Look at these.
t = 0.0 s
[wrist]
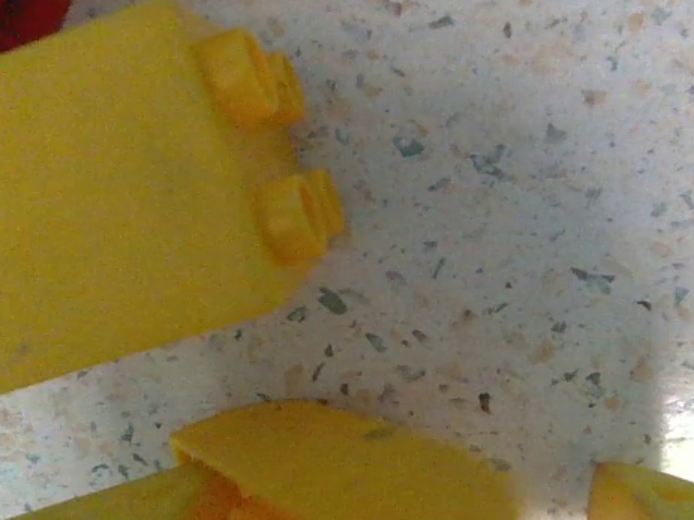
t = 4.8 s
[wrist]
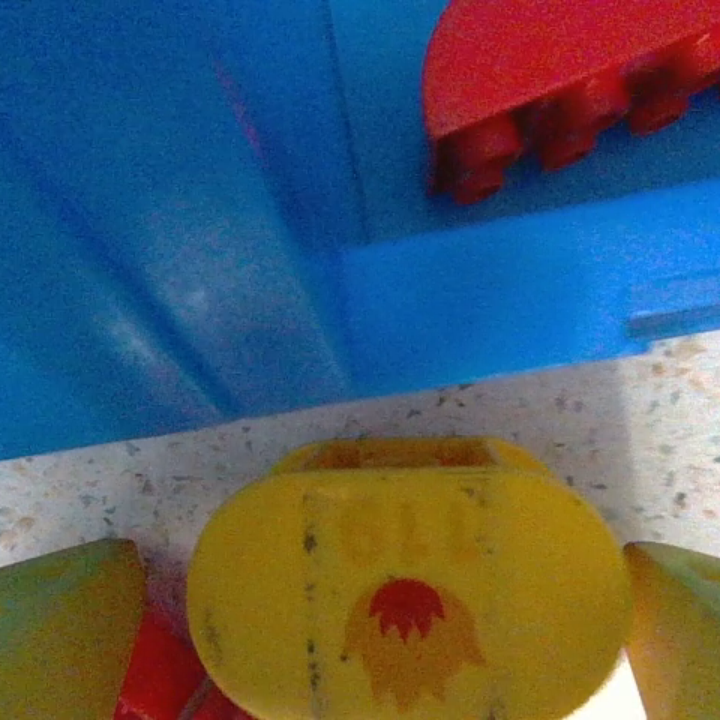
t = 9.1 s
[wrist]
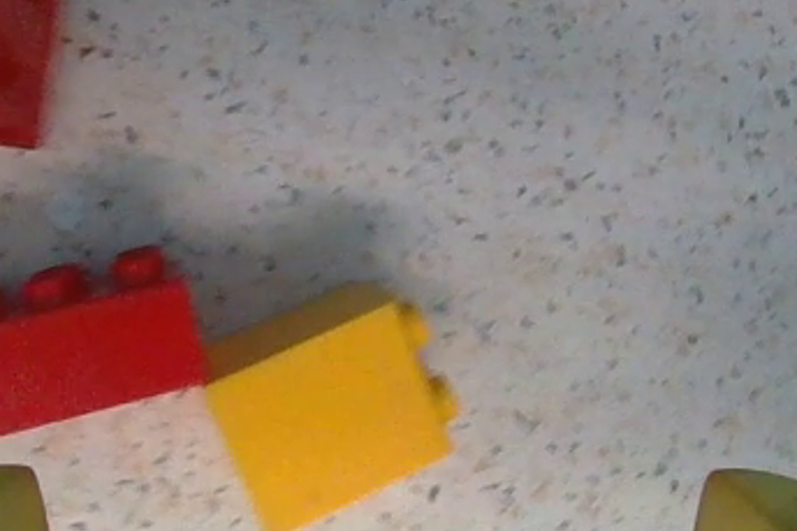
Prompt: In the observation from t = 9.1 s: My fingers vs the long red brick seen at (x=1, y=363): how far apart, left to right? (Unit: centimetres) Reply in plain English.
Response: 6.1 cm left or so.

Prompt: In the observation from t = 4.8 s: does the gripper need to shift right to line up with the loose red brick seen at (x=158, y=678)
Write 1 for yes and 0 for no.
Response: 0

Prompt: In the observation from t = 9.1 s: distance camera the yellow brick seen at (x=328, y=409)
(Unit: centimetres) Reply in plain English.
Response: The yellow brick seen at (x=328, y=409) sits about 16.3 cm away.

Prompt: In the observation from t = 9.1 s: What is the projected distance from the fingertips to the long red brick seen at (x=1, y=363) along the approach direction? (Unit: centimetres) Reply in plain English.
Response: It's 5.2 cm.

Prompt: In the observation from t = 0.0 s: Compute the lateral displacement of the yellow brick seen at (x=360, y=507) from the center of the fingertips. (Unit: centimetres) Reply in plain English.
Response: 0.7 cm left to line up with the yellow brick seen at (x=360, y=507).

